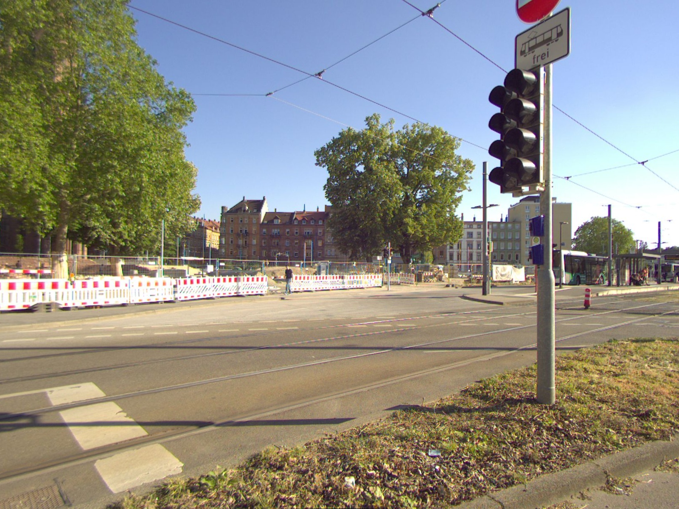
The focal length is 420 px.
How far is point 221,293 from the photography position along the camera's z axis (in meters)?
22.5

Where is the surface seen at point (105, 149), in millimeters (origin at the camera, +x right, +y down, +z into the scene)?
(-14538, -6286, 26057)

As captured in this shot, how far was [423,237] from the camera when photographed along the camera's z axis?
63139 mm

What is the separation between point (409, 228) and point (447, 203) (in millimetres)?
7746

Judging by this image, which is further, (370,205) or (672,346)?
(370,205)

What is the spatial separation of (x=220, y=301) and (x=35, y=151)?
1504cm

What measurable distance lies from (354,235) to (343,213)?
14.3ft

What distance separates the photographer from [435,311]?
13.8 m

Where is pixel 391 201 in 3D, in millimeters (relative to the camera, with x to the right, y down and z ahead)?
(6585, -6423, 52953)

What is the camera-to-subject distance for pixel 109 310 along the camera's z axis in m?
13.4

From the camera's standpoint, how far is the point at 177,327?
1004cm

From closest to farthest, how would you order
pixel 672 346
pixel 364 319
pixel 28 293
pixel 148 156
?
pixel 672 346 → pixel 364 319 → pixel 28 293 → pixel 148 156

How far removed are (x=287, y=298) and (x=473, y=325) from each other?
11.1 m

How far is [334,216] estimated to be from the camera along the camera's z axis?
5516cm

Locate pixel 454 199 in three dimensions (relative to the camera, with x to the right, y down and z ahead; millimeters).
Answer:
(15631, -7129, 56668)

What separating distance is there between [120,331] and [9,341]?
199cm

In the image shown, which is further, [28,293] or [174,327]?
[28,293]

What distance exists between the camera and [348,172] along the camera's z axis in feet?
170

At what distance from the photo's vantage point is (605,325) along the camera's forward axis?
10971 millimetres

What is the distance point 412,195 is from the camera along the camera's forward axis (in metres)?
54.9

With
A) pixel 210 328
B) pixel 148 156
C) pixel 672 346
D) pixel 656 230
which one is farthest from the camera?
pixel 656 230

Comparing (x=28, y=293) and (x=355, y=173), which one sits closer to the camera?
(x=28, y=293)

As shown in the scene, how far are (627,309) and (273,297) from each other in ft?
49.7
